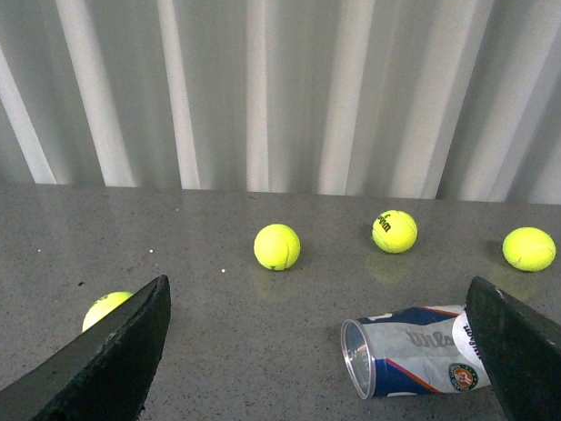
camera depth of point 394,181 - 74.9 cm.
direct distance point 153,78–point 339,295 - 49.7 cm.
deeper object, point 187,285 vs point 527,13 - Point 527,13.
lens-to-point 539,95 distance - 63.2 cm.
depth at point 339,295 - 49.8 cm.
farther object (point 286,368 | point 153,78) - Point 153,78.
line length point 527,13 to point 187,285 - 67.5 cm.
